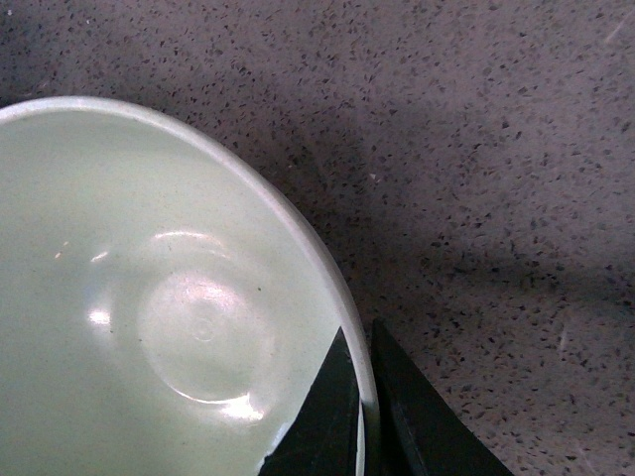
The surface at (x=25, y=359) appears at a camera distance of 13 centimeters.
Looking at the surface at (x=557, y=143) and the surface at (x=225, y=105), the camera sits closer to the surface at (x=557, y=143).
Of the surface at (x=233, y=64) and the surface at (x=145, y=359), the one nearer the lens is the surface at (x=145, y=359).
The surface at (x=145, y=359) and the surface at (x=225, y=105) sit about 10 centimeters from each other.
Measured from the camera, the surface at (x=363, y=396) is 8 centimeters away.
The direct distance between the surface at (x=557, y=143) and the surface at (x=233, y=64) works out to 13 centimeters.
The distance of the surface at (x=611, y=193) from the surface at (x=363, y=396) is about 12 centimeters.
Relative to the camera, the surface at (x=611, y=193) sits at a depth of 13 centimeters.
